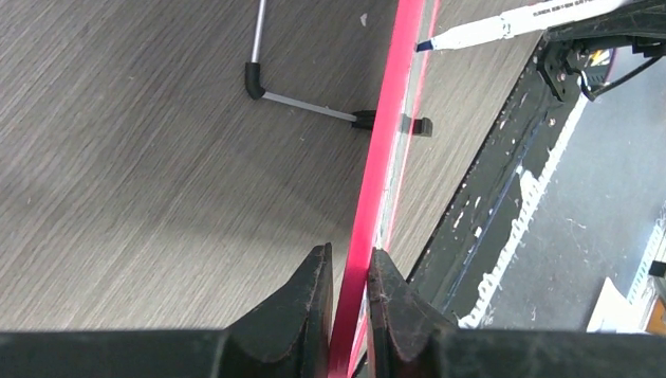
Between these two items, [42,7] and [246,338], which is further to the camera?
[42,7]

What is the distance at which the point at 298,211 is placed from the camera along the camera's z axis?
0.365 m

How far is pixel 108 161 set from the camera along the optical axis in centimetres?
28.5

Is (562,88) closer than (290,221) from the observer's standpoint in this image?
No

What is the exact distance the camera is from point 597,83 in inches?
23.71

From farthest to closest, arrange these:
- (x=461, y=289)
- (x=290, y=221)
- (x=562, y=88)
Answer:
(x=562, y=88)
(x=461, y=289)
(x=290, y=221)

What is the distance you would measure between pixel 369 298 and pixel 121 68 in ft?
0.811

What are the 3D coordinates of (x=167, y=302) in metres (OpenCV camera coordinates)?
(-0.113, 0.077, 0.313)

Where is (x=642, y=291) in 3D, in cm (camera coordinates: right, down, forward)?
(54.1, 17.9, 76.4)

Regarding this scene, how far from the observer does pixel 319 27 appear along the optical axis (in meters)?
0.361

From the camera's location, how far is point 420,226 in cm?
44.4

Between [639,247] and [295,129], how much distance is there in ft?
2.239

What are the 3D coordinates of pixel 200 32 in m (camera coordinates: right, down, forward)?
(-0.088, -0.104, 0.310)

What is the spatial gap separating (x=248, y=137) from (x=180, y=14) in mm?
91

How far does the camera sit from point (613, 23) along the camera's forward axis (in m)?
0.170

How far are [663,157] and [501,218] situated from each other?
18.22 inches

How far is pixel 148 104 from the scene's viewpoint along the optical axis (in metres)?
0.296

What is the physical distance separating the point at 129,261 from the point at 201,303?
0.059m

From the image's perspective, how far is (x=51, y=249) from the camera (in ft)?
0.893

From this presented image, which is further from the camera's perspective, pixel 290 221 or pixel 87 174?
pixel 290 221

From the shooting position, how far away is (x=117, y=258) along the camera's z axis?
293 millimetres

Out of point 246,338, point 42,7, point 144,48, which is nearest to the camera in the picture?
point 246,338

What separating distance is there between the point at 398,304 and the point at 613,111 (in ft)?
2.271
